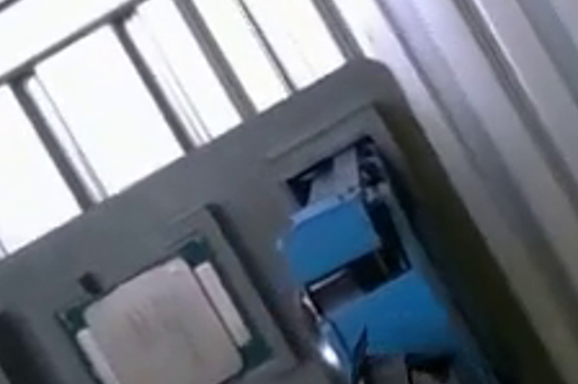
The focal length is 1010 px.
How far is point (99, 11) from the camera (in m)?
0.334
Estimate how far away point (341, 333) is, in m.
0.176
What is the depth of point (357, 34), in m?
0.334
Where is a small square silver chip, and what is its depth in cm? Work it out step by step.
Position in the image: (163, 318)
Edge pixels: (98, 375), (231, 301)
Size in the image = sqrt((231 - 98)^2 + (375 - 301)^2) = 152 px
Physical size ≈ 4.8 cm
Distance = focal length * physical size / size in the image = 1010 * 4.8 / 152 = 31.9 cm
